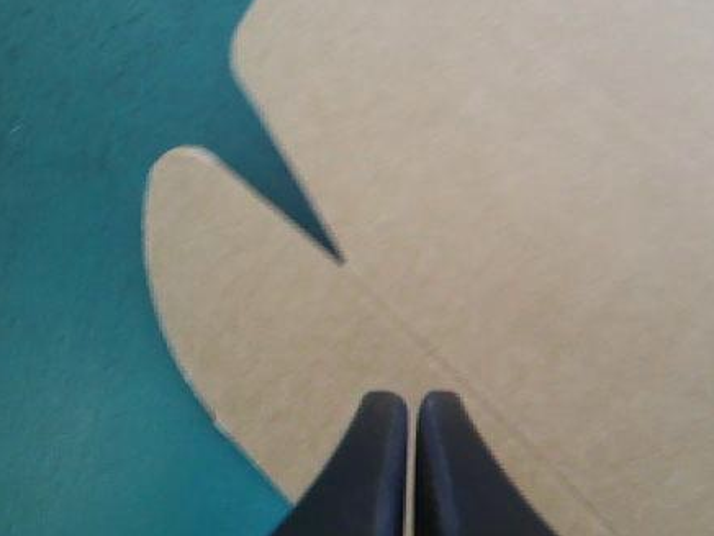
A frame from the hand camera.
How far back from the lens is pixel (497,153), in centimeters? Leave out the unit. 28.9
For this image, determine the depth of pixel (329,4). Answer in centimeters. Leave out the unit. 31.4
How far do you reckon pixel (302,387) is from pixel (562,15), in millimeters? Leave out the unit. 184
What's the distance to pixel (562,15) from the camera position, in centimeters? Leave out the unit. 26.9
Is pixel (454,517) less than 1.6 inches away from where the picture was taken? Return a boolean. False
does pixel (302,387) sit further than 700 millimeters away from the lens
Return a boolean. False
